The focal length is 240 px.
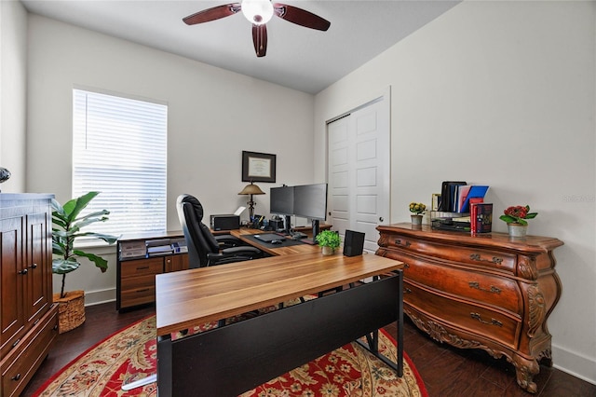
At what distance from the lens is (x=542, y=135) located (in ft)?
5.94

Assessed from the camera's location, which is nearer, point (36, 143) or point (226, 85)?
point (36, 143)

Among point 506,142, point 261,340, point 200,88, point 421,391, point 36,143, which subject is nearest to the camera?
point 261,340

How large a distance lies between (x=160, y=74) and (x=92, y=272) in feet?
8.43

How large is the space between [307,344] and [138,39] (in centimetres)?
373

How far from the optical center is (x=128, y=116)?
9.71ft

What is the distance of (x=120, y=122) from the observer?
292 cm

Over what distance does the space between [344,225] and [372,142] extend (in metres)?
1.35

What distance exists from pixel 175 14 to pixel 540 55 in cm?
328

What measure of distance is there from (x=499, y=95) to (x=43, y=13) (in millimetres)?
4541

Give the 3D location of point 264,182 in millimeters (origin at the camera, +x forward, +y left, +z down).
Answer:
(3904, 542, -267)

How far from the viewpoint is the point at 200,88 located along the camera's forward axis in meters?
3.39

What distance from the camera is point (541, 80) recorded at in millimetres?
1812

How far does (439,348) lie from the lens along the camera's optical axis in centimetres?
194

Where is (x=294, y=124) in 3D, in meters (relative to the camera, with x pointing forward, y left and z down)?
(4.19, 0.06, -1.30)

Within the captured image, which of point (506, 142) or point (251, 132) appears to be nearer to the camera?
point (506, 142)

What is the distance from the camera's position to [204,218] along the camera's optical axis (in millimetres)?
3471

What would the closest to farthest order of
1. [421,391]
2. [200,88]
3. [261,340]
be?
[261,340] → [421,391] → [200,88]

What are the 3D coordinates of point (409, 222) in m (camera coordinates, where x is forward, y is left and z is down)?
(2.75, -1.28, 0.27)

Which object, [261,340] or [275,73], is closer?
[261,340]

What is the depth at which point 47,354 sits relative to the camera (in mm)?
1788

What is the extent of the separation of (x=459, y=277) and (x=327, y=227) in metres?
2.20

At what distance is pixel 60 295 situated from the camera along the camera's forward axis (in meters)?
2.22
